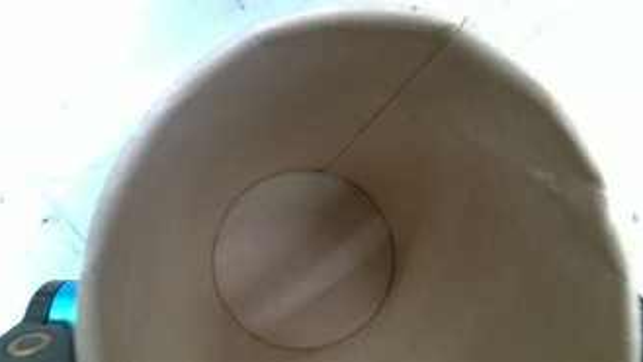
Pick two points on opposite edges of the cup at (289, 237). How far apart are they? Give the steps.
Actual span ≈ 7.0 cm
Opposite edges: (88, 237), (614, 237)
Apparent span = 614 − 88 = 526 px
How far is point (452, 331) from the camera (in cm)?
8.7
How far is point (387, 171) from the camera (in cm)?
9.2
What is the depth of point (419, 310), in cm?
9.7
